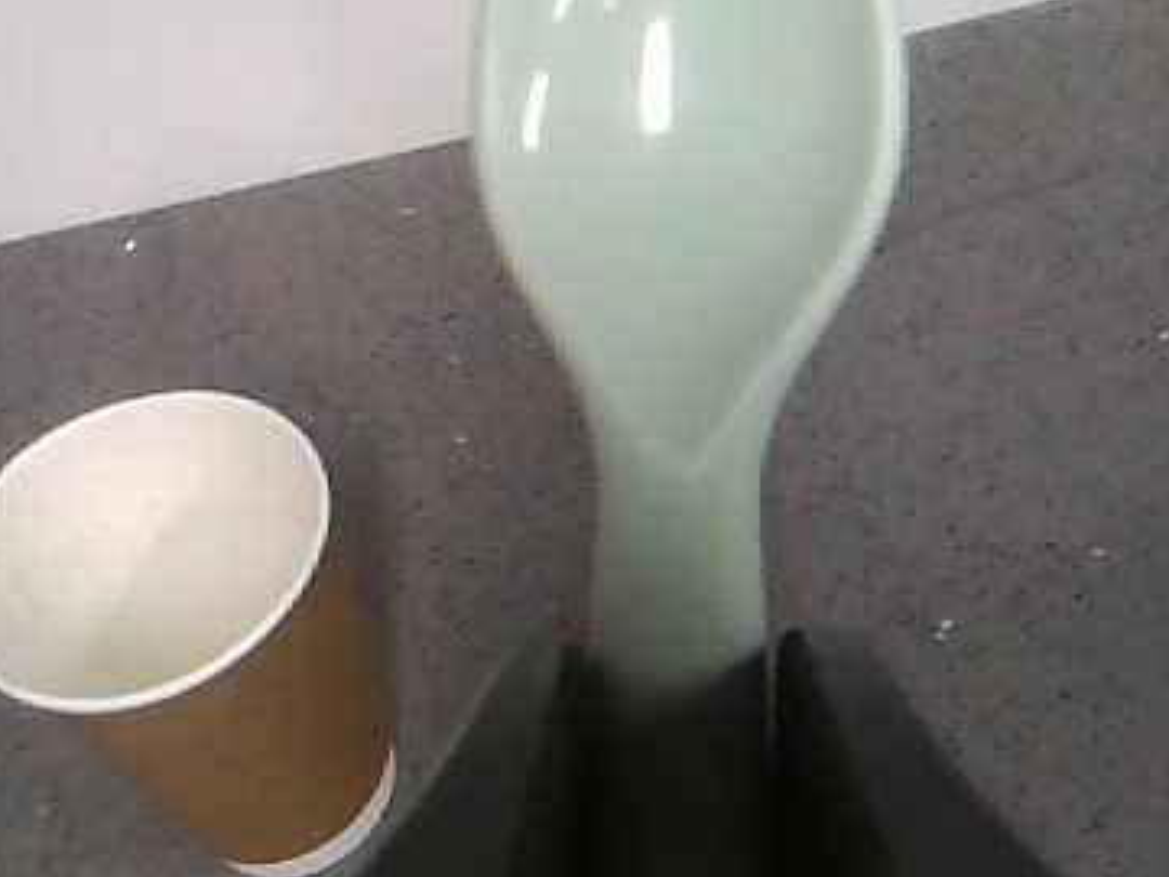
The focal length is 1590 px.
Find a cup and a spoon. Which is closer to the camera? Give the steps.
Cup: pixel (147, 589), depth ≈ 42.0 cm
Spoon: pixel (690, 47), depth ≈ 11.7 cm
Compare the depths: 11.7 < 42.0
Answer: spoon
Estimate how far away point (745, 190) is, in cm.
11.6
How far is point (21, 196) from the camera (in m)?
0.626
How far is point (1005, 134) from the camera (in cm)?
61.7
